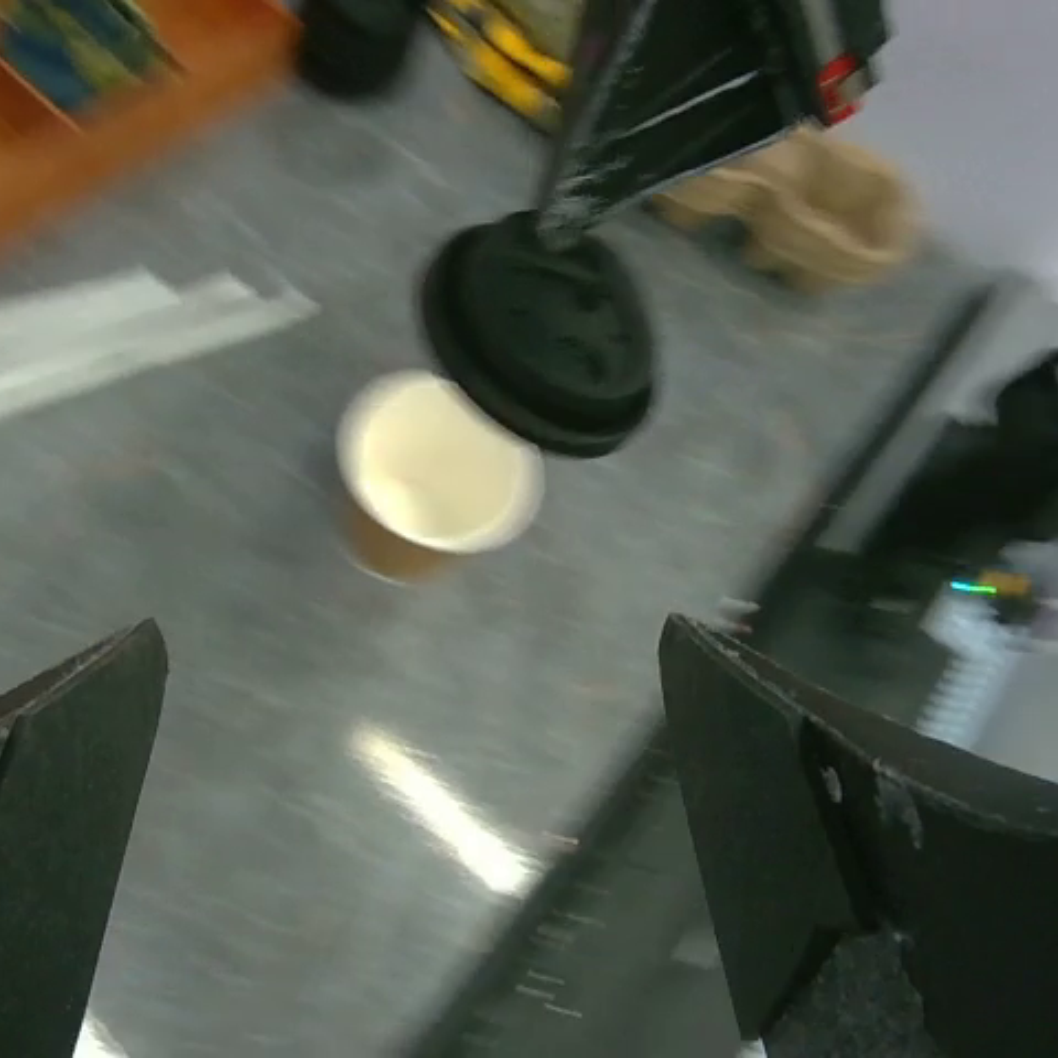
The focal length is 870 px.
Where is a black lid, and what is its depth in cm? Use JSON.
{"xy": [541, 331], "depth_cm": 25.4}
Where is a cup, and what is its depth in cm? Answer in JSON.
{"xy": [441, 483], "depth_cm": 43.5}
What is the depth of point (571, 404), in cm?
25.1
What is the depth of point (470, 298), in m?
0.247
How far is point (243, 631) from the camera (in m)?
0.428
